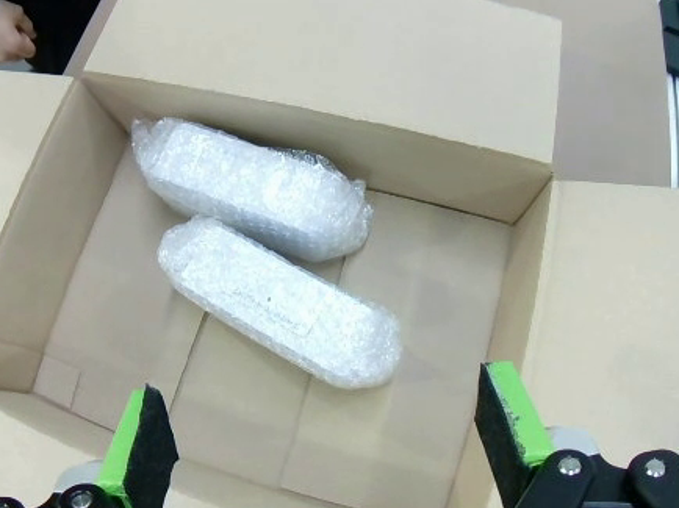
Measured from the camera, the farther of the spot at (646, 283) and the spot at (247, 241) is the spot at (247, 241).
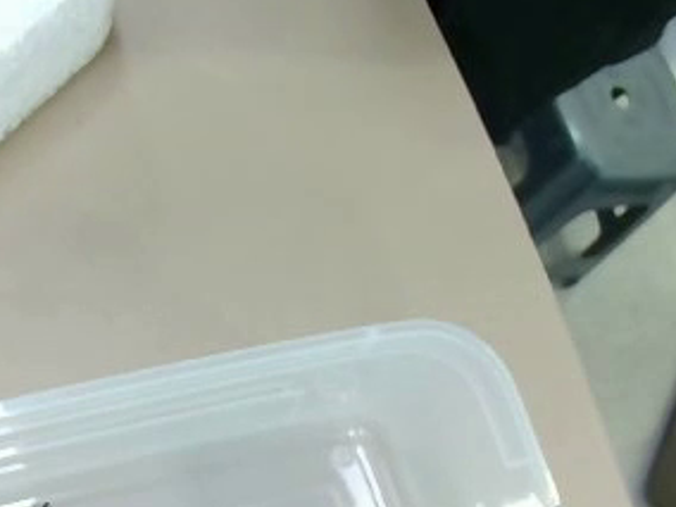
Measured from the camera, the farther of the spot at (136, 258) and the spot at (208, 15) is the spot at (208, 15).
